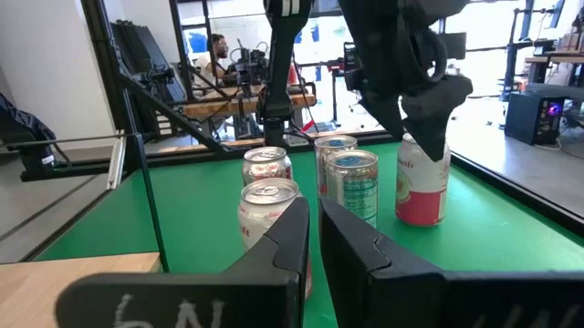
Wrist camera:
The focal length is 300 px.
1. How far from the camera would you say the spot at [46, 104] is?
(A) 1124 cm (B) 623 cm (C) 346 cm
C
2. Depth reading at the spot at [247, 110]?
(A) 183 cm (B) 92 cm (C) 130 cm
A
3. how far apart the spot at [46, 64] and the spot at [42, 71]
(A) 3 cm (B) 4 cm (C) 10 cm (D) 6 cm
C
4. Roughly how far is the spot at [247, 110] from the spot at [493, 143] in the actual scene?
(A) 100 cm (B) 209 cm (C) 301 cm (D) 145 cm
C
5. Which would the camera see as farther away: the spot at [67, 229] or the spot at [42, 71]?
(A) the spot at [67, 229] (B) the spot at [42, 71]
B
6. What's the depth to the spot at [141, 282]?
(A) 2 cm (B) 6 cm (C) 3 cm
C
